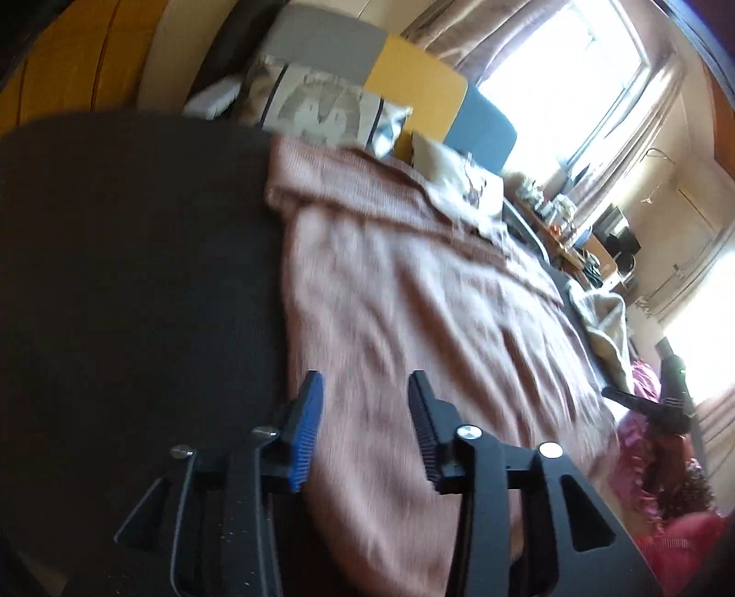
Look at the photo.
- nearer of the spot at pixel 334,136 and the spot at pixel 462,444: The spot at pixel 462,444
- depth at the spot at pixel 472,199: 94 centimetres
- the spot at pixel 155,437 camera depth: 10 centimetres
- lens-to-spot at pixel 482,87 distance: 92 centimetres
- depth reading for the spot at pixel 452,477: 7 centimetres
- 3D distance between the spot at pixel 482,87 and the spot at pixel 155,437: 151 centimetres
